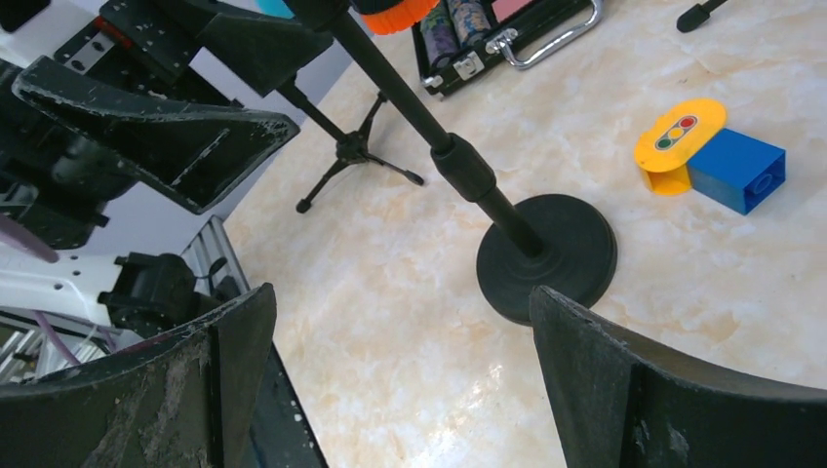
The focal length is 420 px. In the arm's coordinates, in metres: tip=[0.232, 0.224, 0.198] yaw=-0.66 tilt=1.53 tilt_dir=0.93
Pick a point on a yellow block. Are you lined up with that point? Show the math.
Yellow block: pixel (685, 129)
Going straight down, the gripper lands at: (570, 413)
Gap right in the picture: about 0.128 m
Gap up in the picture: about 0.154 m
Picture right, in the arm's axes = (cos(yaw), sin(yaw)) = (cos(-0.66), sin(-0.66)) = (0.790, -0.613)
Picture up, in the arm's axes = (-sin(yaw), cos(yaw)) = (0.613, 0.790)
Move = gap right * picture right + gap up * picture up = 0.128 * (0.790, -0.613) + 0.154 * (0.613, 0.790) = (0.196, 0.043) m
New position = tip + move = (0.232, 0.224) + (0.196, 0.043) = (0.428, 0.267) m
Length of the move = sqrt(0.196^2 + 0.043^2) = 0.201 m
Lined up (within 0.02 m)? 0.201 >= 0.02, so no
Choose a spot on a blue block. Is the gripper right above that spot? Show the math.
Blue block: pixel (736, 166)
Going straight down, the gripper lands at: (570, 413)
Gap right in the picture: about 0.140 m
Gap up in the picture: about 0.111 m
Picture right, in the arm's axes = (cos(yaw), sin(yaw)) = (cos(-0.66), sin(-0.66)) = (0.790, -0.613)
Picture up, in the arm's axes = (-sin(yaw), cos(yaw)) = (0.613, 0.790)
Move = gap right * picture right + gap up * picture up = 0.140 * (0.790, -0.613) + 0.111 * (0.613, 0.790) = (0.179, 0.002) m
New position = tip + move = (0.232, 0.224) + (0.179, 0.002) = (0.411, 0.226) m
Length of the move = sqrt(0.179^2 + 0.002^2) = 0.179 m
Lined up (within 0.02 m)? 0.179 >= 0.02, so no
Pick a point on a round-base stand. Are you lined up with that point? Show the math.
Round-base stand: pixel (572, 268)
Going straight down, the gripper lands at: (570, 413)
Gap right in the picture: about 0.029 m
Gap up in the picture: about 0.090 m
Picture right, in the arm's axes = (cos(yaw), sin(yaw)) = (cos(-0.66), sin(-0.66)) = (0.790, -0.613)
Picture up, in the arm's axes = (-sin(yaw), cos(yaw)) = (0.613, 0.790)
Move = gap right * picture right + gap up * picture up = 0.029 * (0.790, -0.613) + 0.090 * (0.613, 0.790) = (0.078, 0.053) m
New position = tip + move = (0.232, 0.224) + (0.078, 0.053) = (0.310, 0.277) m
Length of the move = sqrt(0.078^2 + 0.053^2) = 0.094 m
Lined up (within 0.02 m)? 0.094 >= 0.02, so no
